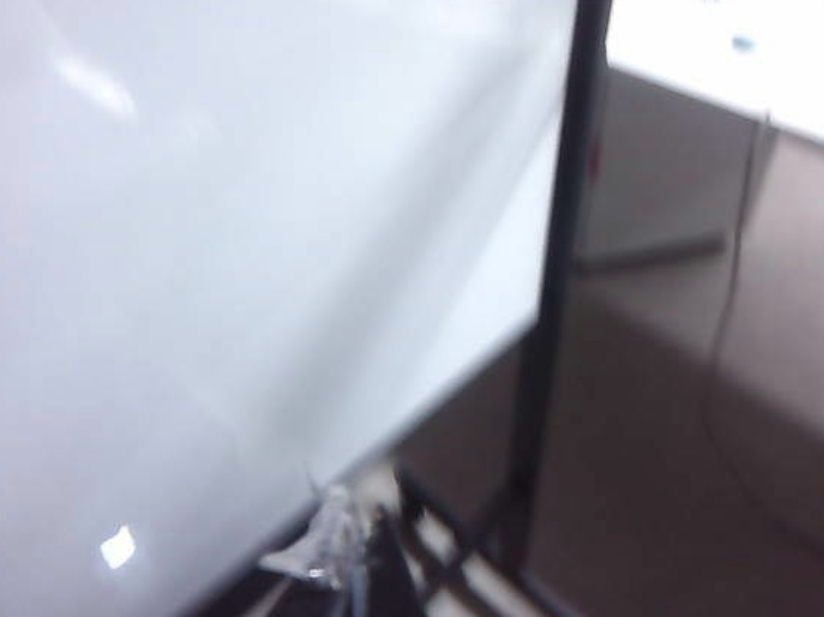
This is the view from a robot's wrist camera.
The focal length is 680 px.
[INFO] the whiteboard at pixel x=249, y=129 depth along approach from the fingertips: 296 millimeters
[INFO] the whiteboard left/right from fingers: Left: 91 millimeters
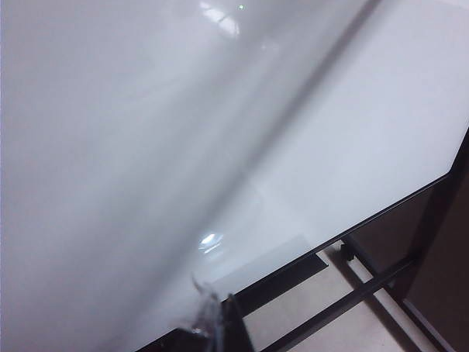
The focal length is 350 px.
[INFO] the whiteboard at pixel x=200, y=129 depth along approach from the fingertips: 235 millimeters
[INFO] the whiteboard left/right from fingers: Left: 43 millimeters
